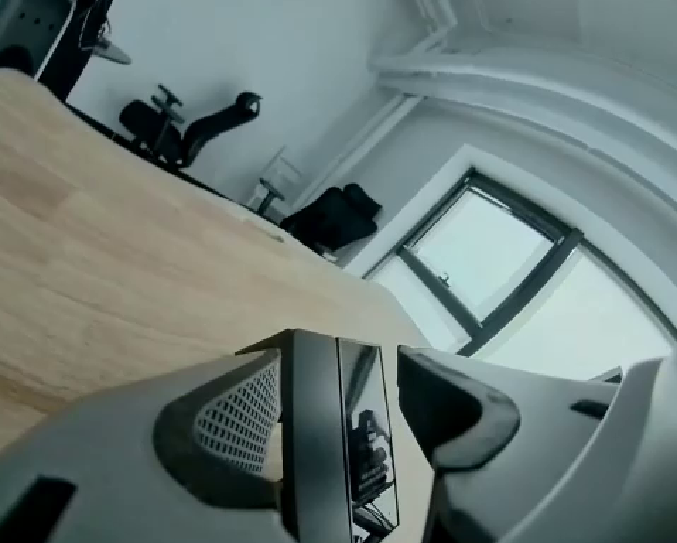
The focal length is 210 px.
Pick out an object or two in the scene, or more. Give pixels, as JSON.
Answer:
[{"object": "telephone", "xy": [331, 448]}]

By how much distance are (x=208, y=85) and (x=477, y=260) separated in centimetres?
241.1

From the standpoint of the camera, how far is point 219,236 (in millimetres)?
334

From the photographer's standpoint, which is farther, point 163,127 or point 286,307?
point 163,127

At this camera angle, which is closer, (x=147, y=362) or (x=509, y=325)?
(x=147, y=362)

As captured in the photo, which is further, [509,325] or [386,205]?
[386,205]

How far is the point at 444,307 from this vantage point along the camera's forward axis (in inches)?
55.92

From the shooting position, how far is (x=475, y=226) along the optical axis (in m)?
1.431

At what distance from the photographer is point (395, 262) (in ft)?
5.824

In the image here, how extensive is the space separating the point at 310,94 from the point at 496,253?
2001 mm

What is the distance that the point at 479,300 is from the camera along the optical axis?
1.299 metres

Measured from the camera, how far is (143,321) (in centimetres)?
15.8

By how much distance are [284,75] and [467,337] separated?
241.2 centimetres

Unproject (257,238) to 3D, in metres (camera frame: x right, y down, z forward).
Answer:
(-0.171, -0.068, 0.433)

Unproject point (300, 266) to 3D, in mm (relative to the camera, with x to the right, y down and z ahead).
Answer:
(-88, -11, 488)

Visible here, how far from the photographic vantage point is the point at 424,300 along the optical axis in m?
1.543

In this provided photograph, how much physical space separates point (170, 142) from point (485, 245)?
2262mm

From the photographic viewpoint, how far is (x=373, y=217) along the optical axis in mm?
1598
